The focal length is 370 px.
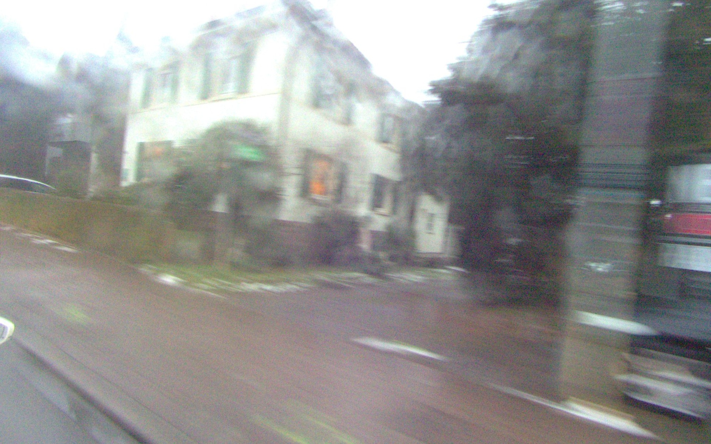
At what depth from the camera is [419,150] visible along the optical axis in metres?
7.01

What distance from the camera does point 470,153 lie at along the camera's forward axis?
6330 millimetres

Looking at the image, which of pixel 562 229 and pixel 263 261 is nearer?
pixel 562 229

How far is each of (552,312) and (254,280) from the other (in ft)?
18.6

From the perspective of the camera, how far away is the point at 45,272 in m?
6.12

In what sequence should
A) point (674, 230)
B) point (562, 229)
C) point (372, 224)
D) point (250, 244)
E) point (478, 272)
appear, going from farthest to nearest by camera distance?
point (372, 224) → point (250, 244) → point (478, 272) → point (562, 229) → point (674, 230)

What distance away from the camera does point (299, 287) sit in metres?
7.61

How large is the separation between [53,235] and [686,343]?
1268cm

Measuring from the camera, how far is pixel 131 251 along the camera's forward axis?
291 inches

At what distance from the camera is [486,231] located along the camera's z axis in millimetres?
7300

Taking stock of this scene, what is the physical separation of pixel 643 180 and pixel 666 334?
140 inches

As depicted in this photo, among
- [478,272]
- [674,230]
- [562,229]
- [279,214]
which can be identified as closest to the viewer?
[674,230]

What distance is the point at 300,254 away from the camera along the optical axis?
11.8 m

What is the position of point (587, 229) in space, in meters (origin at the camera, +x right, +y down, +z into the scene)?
(4.46, -0.04, 7.07)

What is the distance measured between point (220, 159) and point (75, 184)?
638 centimetres

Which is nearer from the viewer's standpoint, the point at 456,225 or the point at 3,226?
the point at 456,225

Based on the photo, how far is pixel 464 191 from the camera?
18.4 ft

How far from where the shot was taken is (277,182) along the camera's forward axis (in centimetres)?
933

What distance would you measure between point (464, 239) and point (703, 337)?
12.5ft

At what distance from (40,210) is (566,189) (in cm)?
1248

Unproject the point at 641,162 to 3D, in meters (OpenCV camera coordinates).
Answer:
(3.94, -0.92, 5.07)

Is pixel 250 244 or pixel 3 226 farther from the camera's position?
pixel 3 226

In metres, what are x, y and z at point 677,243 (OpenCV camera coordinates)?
(4.73, 0.16, 5.40)
